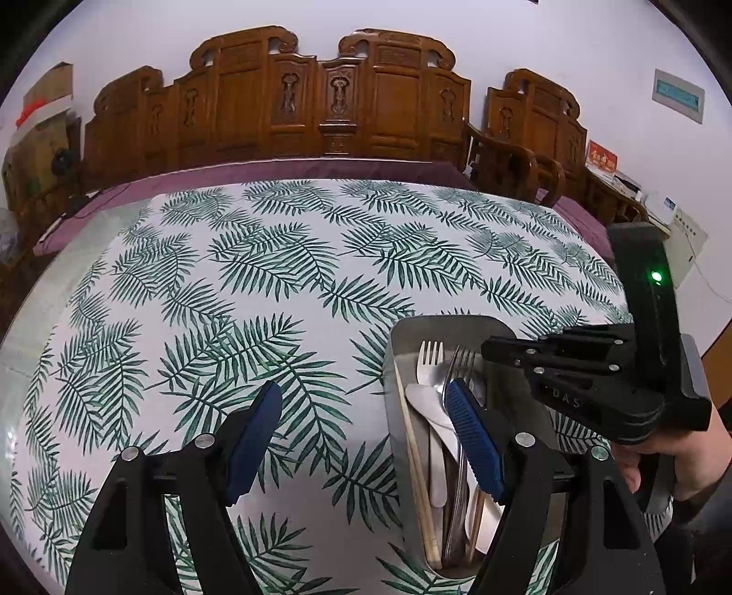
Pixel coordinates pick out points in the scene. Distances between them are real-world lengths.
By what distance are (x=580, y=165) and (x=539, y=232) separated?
4.093ft

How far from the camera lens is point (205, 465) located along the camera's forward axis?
63 millimetres

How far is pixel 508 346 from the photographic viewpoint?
0.192m

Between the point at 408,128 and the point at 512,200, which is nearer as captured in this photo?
the point at 512,200

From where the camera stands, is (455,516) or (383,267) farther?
(383,267)

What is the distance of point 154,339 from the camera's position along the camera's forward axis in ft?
0.845

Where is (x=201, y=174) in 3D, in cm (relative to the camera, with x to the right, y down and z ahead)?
(-68.3, -57.0, 92.8)

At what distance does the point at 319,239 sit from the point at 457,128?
1.105 meters

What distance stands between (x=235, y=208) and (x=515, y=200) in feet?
2.269

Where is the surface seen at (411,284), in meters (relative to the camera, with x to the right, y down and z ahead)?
(0.058, -0.034, 0.357)

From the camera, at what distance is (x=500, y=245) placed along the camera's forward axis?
0.460 m

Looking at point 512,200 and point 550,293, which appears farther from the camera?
point 512,200

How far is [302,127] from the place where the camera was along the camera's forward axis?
3.321 ft

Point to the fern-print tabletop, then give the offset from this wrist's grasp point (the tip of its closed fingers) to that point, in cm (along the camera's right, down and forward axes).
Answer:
(275, 284), offset (-11.2, -6.8, 20.6)

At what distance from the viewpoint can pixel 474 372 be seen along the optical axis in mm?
261

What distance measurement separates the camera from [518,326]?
12.71 inches

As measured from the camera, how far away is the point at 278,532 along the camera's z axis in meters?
0.154
